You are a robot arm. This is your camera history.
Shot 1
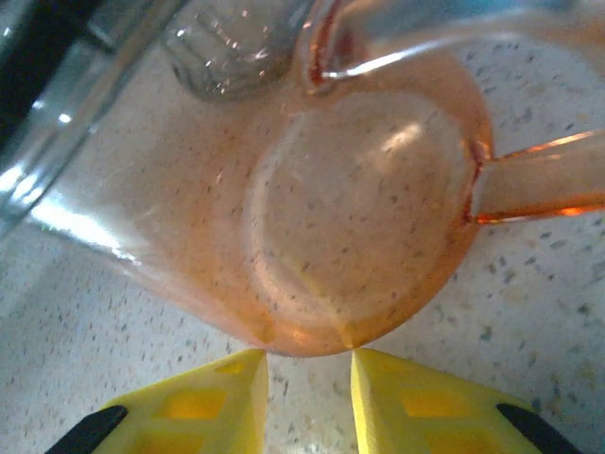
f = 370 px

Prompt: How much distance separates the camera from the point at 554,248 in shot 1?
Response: The z-distance from the camera to the point at 554,248 in shot 1 is 0.086 m.

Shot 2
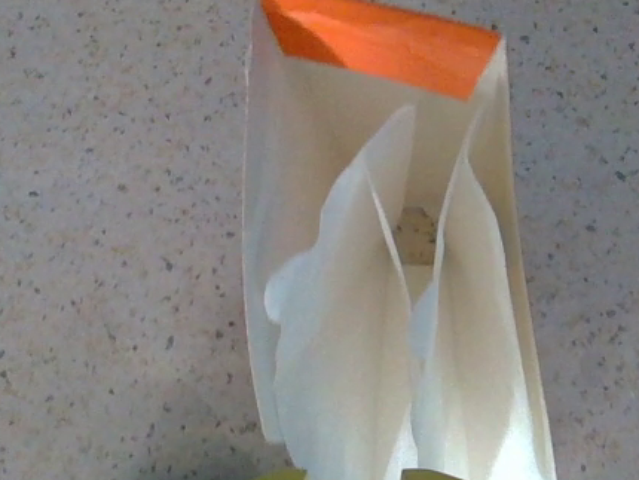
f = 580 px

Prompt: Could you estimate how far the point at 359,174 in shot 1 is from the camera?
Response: The range from the camera to the point at 359,174 in shot 1 is 0.124 m.

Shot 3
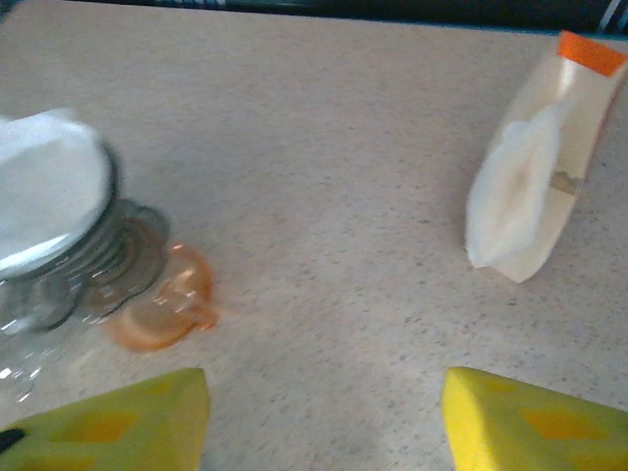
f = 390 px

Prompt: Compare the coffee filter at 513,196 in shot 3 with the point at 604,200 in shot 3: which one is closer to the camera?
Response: Looking at the coffee filter at 513,196 in shot 3 and the point at 604,200 in shot 3, what sits nearer the lens is the coffee filter at 513,196 in shot 3.

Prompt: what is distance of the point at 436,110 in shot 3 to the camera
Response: The point at 436,110 in shot 3 is at a depth of 0.430 m.

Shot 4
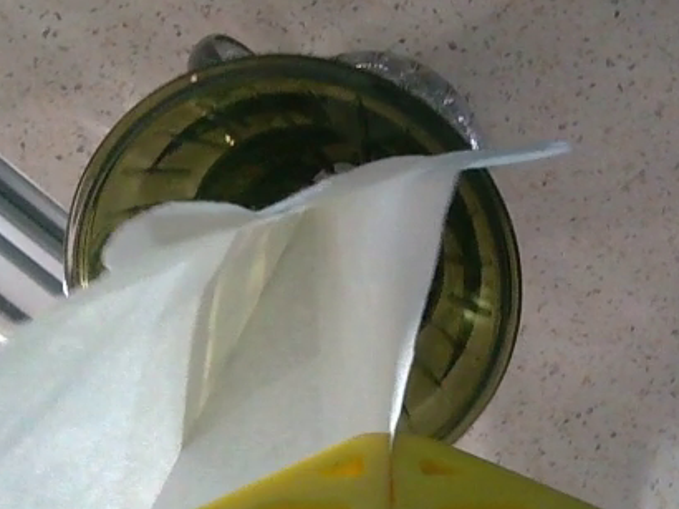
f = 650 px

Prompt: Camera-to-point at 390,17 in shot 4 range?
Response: The point at 390,17 in shot 4 sits 0.291 m from the camera.

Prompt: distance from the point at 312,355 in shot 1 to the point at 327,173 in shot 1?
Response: A straight line from the point at 312,355 in shot 1 to the point at 327,173 in shot 1 would be 0.062 m long.

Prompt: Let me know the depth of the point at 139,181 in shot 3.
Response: Looking through the camera, the point at 139,181 in shot 3 is about 0.439 m away.

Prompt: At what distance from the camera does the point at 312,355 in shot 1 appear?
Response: The estimated depth of the point at 312,355 in shot 1 from the camera is 0.113 m.

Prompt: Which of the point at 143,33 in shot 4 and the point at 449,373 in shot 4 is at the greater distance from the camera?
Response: Of the point at 143,33 in shot 4 and the point at 449,373 in shot 4, the more remote from the camera is the point at 143,33 in shot 4.

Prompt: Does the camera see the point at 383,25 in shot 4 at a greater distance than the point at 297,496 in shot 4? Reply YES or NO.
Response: YES

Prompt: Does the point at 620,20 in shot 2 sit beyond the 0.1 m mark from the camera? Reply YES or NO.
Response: YES

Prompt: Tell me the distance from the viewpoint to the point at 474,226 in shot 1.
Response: The depth at the point at 474,226 in shot 1 is 0.098 m.

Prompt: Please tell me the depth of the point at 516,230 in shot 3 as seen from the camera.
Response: The range from the camera to the point at 516,230 in shot 3 is 0.293 m.

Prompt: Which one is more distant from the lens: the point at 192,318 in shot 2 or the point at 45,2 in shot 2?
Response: Comparing the point at 45,2 in shot 2 and the point at 192,318 in shot 2, the more distant object is the point at 45,2 in shot 2.

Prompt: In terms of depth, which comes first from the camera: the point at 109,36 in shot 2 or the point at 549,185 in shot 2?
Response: Of the point at 109,36 in shot 2 and the point at 549,185 in shot 2, the shallower in depth is the point at 549,185 in shot 2.

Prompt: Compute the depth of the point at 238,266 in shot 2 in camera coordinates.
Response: The distance from the camera to the point at 238,266 in shot 2 is 0.241 m.

